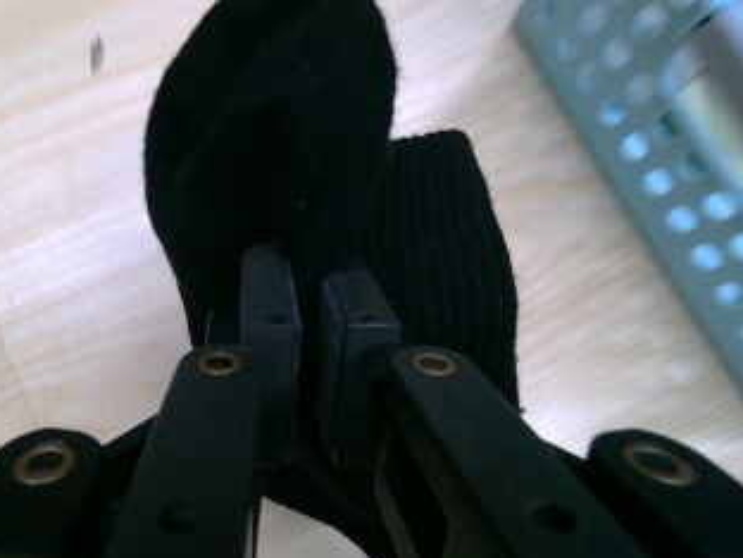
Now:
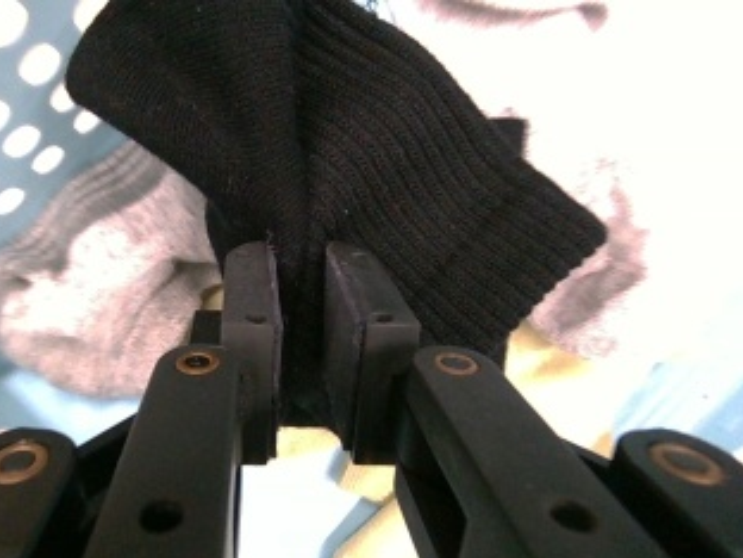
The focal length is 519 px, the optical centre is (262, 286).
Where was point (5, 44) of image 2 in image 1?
out of view
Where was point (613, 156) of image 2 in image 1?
out of view
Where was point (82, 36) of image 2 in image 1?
out of view
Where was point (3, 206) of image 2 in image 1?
out of view
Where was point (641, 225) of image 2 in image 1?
out of view
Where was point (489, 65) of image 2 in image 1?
out of view
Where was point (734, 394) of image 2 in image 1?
out of view
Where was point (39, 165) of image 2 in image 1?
out of view
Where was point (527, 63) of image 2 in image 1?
out of view
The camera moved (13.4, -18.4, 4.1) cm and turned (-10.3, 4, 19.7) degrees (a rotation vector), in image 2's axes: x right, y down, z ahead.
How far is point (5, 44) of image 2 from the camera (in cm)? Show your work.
Match in image 1: out of view, so can't triangulate
Depth by eye ≈ 9.2 cm
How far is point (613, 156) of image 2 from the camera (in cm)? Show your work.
Match in image 1: out of view, so can't triangulate
Depth by eye ≈ 13.3 cm
